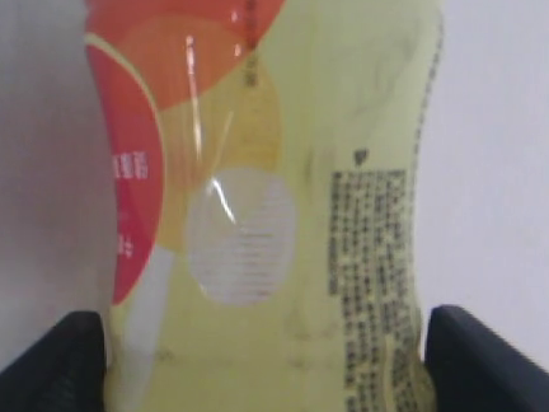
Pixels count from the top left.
Operator: How far away from the viewer does the surface at (x=332, y=87) sit?
Robot: Maybe 8.9 centimetres.
Operator: Could you tell me how far apart the surface at (x=192, y=248) and the surface at (x=381, y=80) really are?
Robot: roughly 3.8 centimetres
Operator: does the surface at (x=54, y=40) exceed 30 centimetres in distance from the camera
Return a boolean.
Robot: False
Operator: How far does the surface at (x=103, y=391) lie from the point of view of this shot?
Robot: Roughly 10.8 centimetres from the viewpoint.
Operator: Is the surface at (x=192, y=248) less than 6 centimetres out from the lens? Return a boolean.
Robot: False
Operator: what is distance of the surface at (x=239, y=93) to the camera
Robot: Its depth is about 8.8 centimetres.
Operator: Camera-to-surface at (x=381, y=80) range?
Robot: The surface at (x=381, y=80) sits about 9.2 centimetres away.
